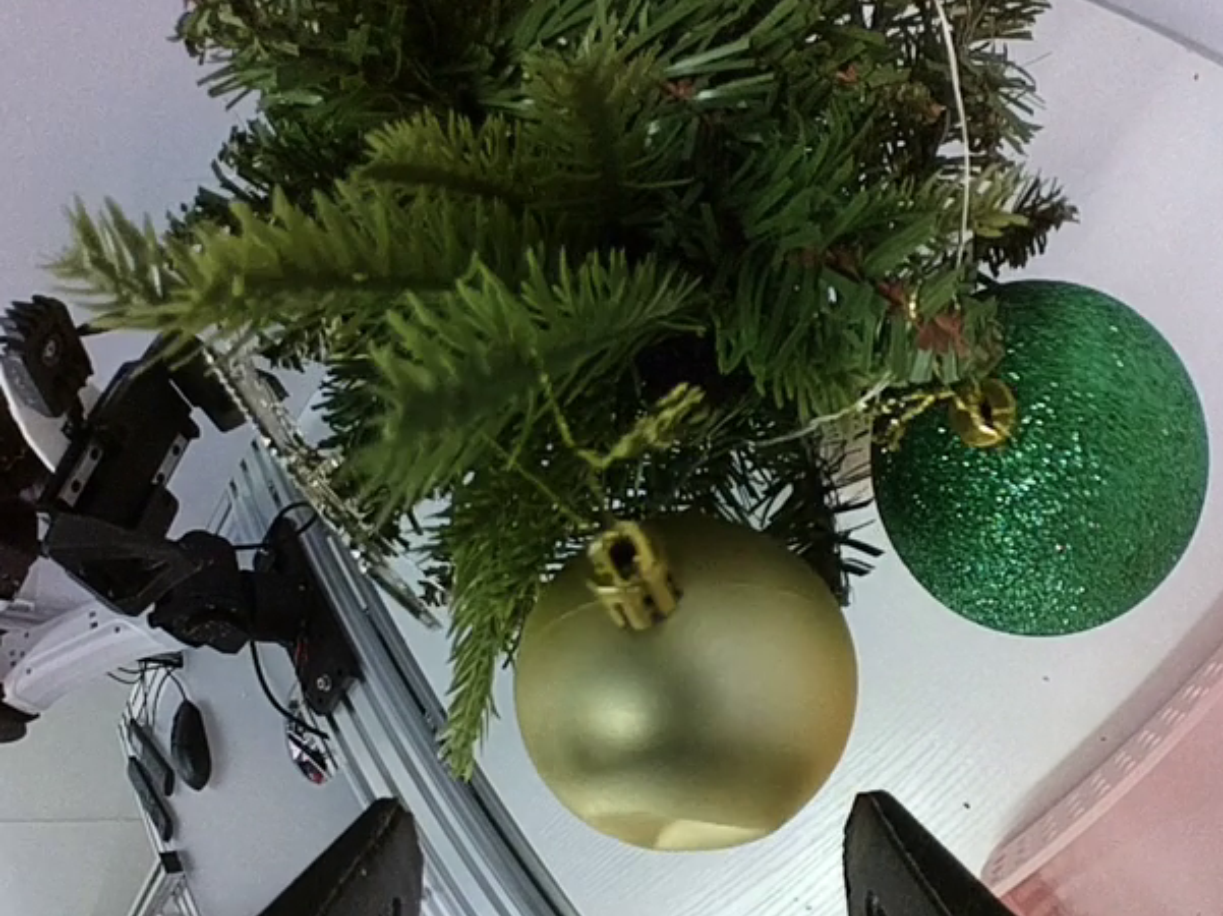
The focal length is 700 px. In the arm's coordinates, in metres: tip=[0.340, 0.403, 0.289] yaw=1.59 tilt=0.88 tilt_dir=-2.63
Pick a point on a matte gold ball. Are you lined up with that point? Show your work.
Matte gold ball: pixel (684, 733)
Where the gripper would land if it went straight down: (645, 833)
Error right in the image ≈ 0.008 m
Error up in the image ≈ 0.017 m
Image right, in the arm's axes = (cos(yaw), sin(yaw)) = (cos(1.59), sin(1.59)) = (-0.019, 1.000)
Image up, in the arm's axes = (-sin(yaw), cos(yaw)) = (-1.000, -0.019)
Move = error right · image right + error up · image up = 0.008 · (-0.019, 1.000) + 0.017 · (-1.000, -0.019) = (-0.017, 0.008) m
Goal = tip + move = (0.340, 0.403) + (-0.017, 0.008) = (0.323, 0.411) m
Length of the move = √((-0.017)² + 0.008²) = 0.019 m
Lined up (within 0.02 m)? 0.019 < 0.02, so yes
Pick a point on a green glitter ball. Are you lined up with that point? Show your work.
Green glitter ball: pixel (1046, 532)
Where the gripper would land if it went straight down: (645, 833)
Error right in the image ≈ 0.062 m
Error up in the image ≈ 0.045 m
Image right, in the arm's axes = (cos(yaw), sin(yaw)) = (cos(1.59), sin(1.59)) = (-0.019, 1.000)
Image up, in the arm's axes = (-sin(yaw), cos(yaw)) = (-1.000, -0.019)
Move = error right · image right + error up · image up = 0.062 · (-0.019, 1.000) + 0.045 · (-1.000, -0.019) = (-0.046, 0.061) m
Goal = tip + move = (0.340, 0.403) + (-0.046, 0.061) = (0.294, 0.464) m
Length of the move = √((-0.046)² + 0.061²) = 0.076 m
Lined up (within 0.02 m)? 0.076 ≥ 0.02, so no
